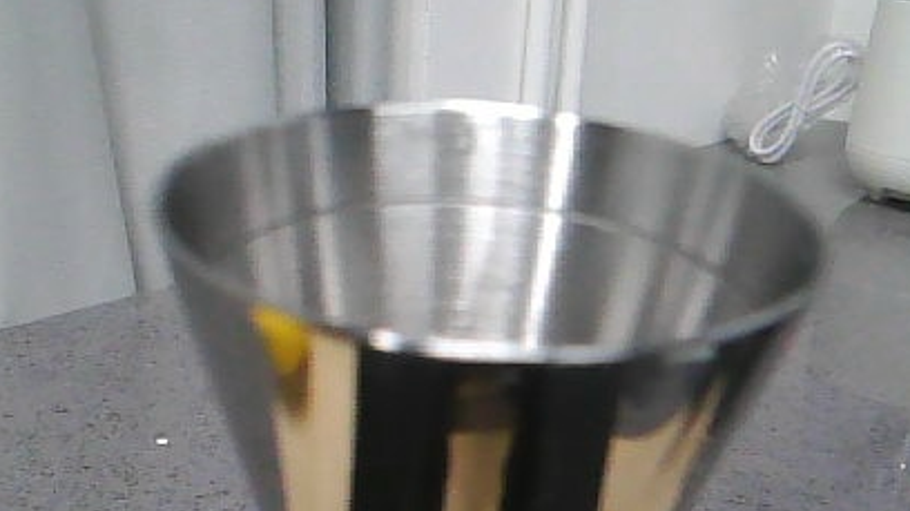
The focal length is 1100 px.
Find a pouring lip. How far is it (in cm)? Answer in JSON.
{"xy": [449, 349], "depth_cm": 5.4}
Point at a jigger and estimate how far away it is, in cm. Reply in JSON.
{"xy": [489, 322], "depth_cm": 9.6}
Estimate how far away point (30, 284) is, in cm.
59.2
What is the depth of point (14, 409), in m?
0.501
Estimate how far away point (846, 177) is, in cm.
100.4
